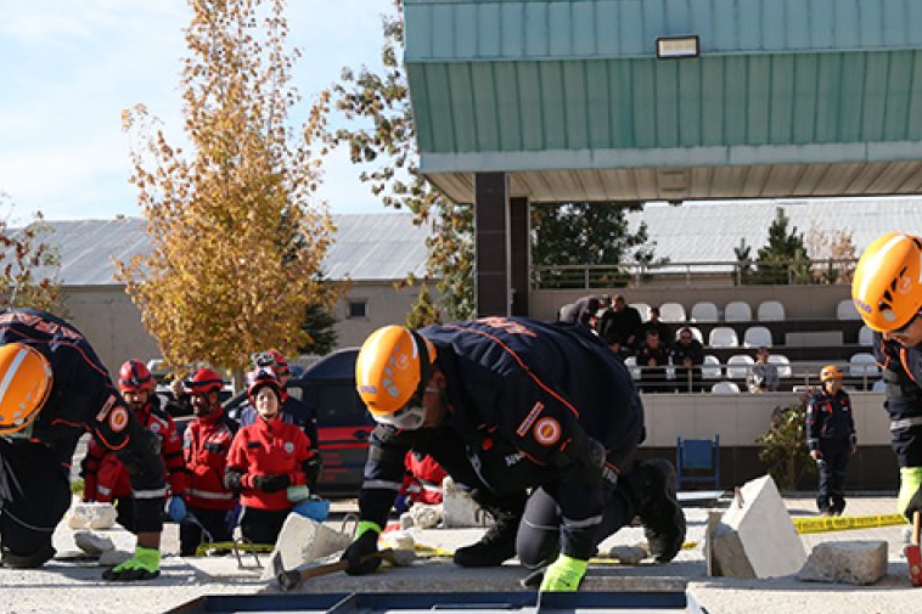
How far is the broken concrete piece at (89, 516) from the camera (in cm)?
1113.3
